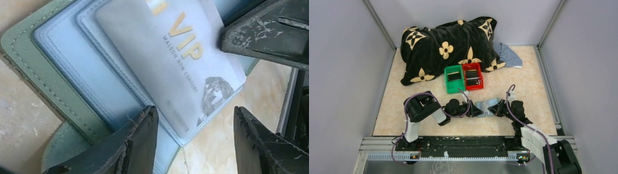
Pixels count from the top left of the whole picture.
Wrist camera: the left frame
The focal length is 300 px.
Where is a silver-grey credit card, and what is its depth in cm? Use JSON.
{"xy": [172, 40], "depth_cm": 14.6}
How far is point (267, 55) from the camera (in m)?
0.170
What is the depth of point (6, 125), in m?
0.106
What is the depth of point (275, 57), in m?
0.172
